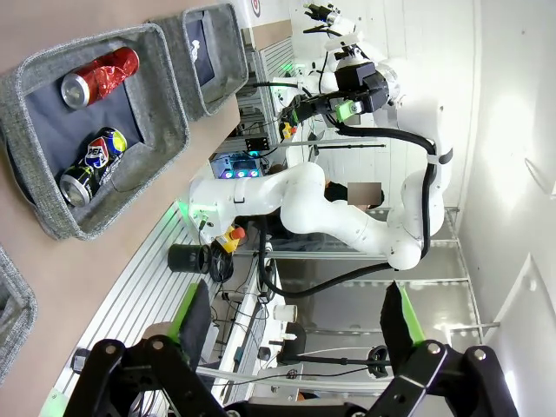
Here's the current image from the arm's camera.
Compared with the point at 321,340, is the point at 62,244 closer to the camera? Write 1 for yes and 0 for no. 1
Looking at this photo, is the point at 446,241 farther from the camera than the point at 284,200? Write 1 for yes and 0 for no. 1
How far is the point at 112,323 from me, looking through this camera? Tell me briefly. The camera is 0.60 m from the point at 112,323.
Judging by depth only, is the point at 194,148 nearer to the viewer than the point at 360,312? Write 1 for yes and 0 for no. 1
Using depth, how far is the point at 321,340 from the point at 446,241? Tell me briefly. Best guess: 1.95 m.
